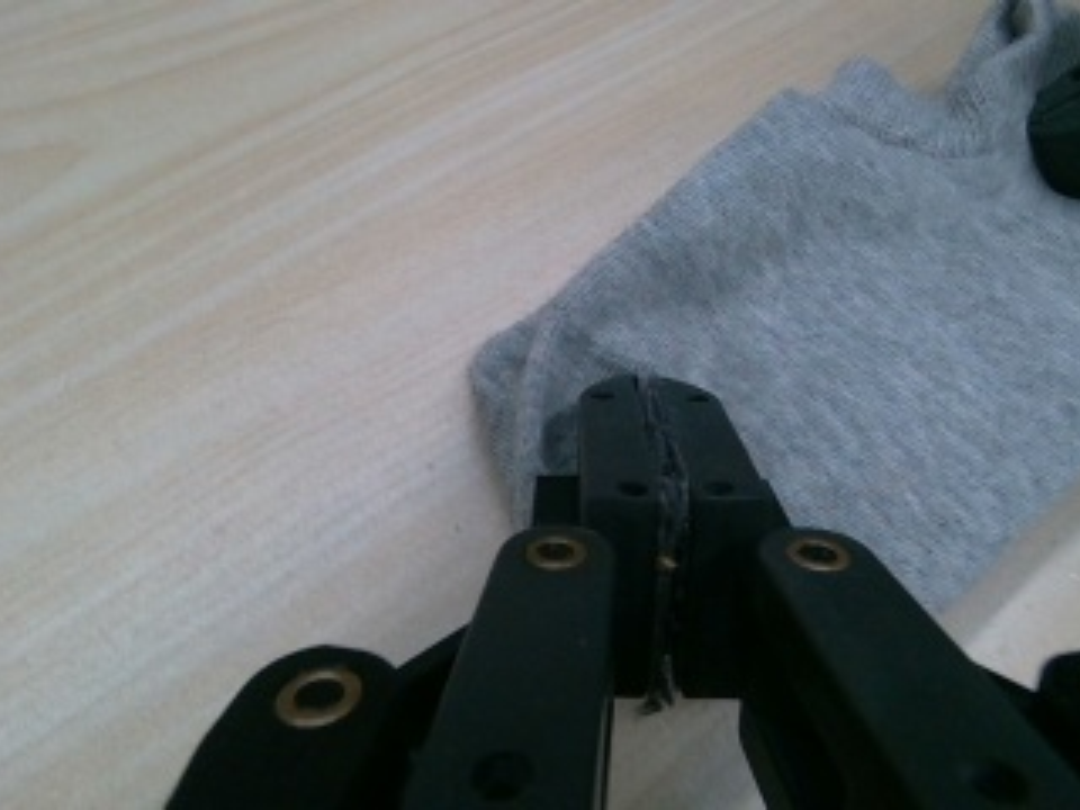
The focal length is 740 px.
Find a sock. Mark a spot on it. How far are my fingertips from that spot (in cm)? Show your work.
Where the fingertips would meet: at (643, 454), depth: about 11.4 cm
Sock: at (912, 339), depth: about 12.0 cm
Forward = object depth - fingertip depth = 12.0 - 11.4 = 0.6 cm
Right of the fingertips: about 4.5 cm
Down from the fingertips: about -1.8 cm
Total distance = sqrt(forward^2 + right^2 + down^2) = sqrt(0.6^2 + 4.5^2 + (-1.8)^2) = 4.9 cm
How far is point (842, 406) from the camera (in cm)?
10.9
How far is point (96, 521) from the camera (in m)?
0.109
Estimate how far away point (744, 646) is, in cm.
7.6
